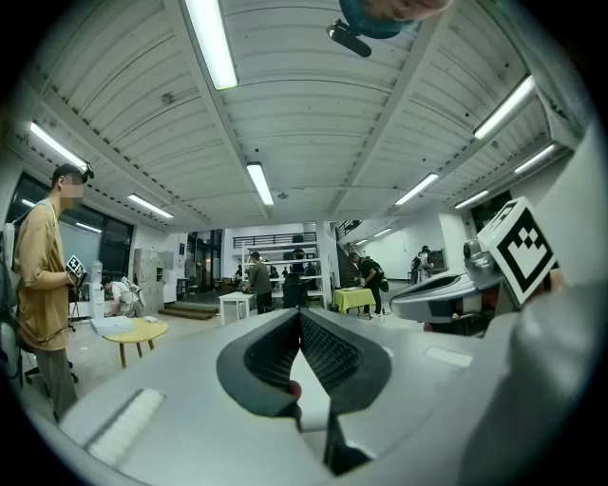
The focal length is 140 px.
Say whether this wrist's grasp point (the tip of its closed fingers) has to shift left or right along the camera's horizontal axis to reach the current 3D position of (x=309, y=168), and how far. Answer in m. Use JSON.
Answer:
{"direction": "right", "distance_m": 0.156}

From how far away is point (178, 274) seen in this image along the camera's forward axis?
4.20 meters

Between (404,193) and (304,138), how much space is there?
10.112 feet

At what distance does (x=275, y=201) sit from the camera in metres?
3.50

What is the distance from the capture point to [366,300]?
2614 millimetres

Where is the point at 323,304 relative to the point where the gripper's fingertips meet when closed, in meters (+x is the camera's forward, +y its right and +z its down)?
(3.394, 0.599, 1.606)

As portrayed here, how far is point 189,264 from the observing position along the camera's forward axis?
15.294 ft

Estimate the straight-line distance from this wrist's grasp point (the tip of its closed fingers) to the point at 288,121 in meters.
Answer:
2.05

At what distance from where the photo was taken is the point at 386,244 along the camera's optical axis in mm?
5648

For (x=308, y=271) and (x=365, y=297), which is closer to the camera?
(x=365, y=297)

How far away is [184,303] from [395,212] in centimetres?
741.8

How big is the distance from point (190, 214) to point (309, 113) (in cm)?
356.2

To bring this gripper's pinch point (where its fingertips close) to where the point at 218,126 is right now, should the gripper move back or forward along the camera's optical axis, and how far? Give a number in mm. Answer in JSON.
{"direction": "forward", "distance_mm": 1041}

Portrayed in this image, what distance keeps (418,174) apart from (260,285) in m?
4.09

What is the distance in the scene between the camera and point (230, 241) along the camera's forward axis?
17.012ft

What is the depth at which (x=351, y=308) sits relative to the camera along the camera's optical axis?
2555 millimetres

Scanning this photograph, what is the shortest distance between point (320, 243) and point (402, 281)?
3.89 meters

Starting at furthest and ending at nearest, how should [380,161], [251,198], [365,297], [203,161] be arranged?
[251,198] → [365,297] → [380,161] → [203,161]

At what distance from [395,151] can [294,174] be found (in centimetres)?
182.5

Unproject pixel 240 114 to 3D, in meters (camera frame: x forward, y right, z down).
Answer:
(1.274, -0.692, -1.480)

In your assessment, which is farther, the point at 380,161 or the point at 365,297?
the point at 365,297

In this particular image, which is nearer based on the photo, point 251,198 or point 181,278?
point 251,198

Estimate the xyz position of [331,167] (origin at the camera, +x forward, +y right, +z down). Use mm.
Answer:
(2381, 558, -1320)

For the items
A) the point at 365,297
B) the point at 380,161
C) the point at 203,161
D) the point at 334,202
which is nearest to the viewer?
the point at 203,161

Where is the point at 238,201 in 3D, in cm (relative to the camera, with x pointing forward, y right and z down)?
(326.7, -148.8, -95.0)

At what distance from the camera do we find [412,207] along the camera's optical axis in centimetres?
400.7

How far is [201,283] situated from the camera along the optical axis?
4796 millimetres
